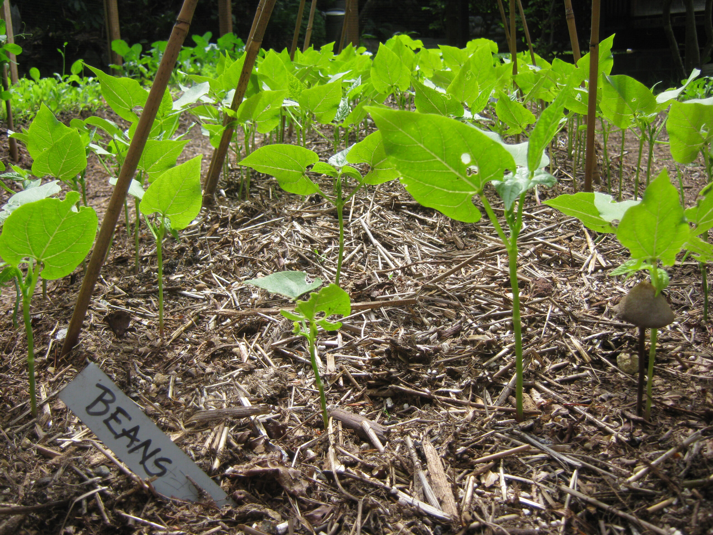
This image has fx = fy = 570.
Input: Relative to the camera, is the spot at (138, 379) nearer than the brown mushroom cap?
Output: Nope
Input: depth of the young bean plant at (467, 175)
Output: 14 inches
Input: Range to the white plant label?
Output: 14 inches
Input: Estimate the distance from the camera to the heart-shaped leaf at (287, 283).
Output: 16 inches
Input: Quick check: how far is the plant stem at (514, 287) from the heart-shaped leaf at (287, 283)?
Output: 6 inches
